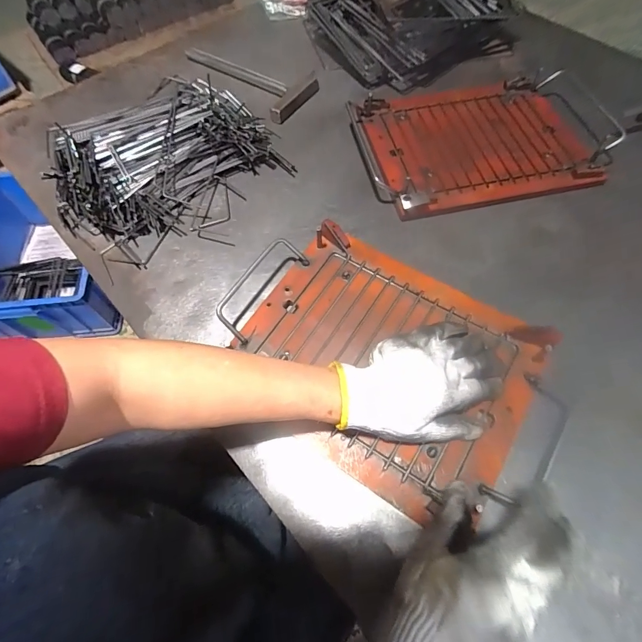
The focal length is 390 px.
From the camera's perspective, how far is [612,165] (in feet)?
1.84

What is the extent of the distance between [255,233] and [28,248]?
1.31 meters

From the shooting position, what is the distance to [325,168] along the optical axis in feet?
1.89

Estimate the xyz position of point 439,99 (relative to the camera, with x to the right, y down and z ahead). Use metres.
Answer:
(0.189, -0.353, 0.615)

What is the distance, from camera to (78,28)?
174.6 cm

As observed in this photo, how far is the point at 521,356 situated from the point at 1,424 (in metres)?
0.45

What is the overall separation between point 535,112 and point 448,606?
0.67m

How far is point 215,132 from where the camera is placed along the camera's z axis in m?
0.55

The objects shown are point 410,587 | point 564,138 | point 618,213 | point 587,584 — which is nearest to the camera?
point 410,587

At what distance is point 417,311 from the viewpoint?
1.477 feet

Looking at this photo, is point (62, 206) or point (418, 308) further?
point (62, 206)

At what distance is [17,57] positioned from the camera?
6.181 ft

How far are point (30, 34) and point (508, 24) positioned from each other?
7.298ft

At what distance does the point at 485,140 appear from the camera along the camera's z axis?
56.3cm

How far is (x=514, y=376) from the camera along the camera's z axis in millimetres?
411

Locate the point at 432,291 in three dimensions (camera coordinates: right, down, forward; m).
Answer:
(0.133, -0.035, 0.459)

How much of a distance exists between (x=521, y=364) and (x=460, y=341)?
0.08 m

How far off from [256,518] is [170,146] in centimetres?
52.5

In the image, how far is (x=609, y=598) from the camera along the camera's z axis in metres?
0.33

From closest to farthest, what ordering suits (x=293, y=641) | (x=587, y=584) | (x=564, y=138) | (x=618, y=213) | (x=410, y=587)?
1. (x=410, y=587)
2. (x=587, y=584)
3. (x=293, y=641)
4. (x=618, y=213)
5. (x=564, y=138)

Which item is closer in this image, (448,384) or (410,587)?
(410,587)

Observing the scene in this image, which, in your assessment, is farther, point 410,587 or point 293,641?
point 293,641

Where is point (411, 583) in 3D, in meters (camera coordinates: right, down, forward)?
(0.064, 0.187, 0.276)
